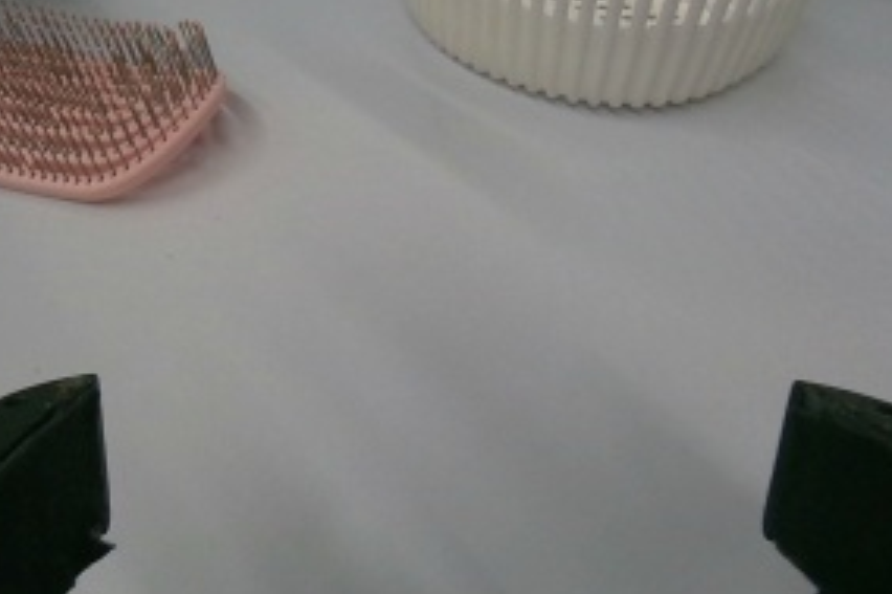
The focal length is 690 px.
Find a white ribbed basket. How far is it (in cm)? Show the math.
Position in the image: (614, 39)
Edge pixels: (435, 37), (783, 37)
Size in pixels = 783 - 435 = 348 px
Actual size ~ 11.7 cm
Depth = focal length * actual size / size in pixels = 690 * 11.7 / 348 = 23.2 cm
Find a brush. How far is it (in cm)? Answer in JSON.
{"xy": [61, 102], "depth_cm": 24.4}
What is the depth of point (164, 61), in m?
0.26
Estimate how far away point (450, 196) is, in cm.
21.8
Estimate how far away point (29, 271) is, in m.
0.21
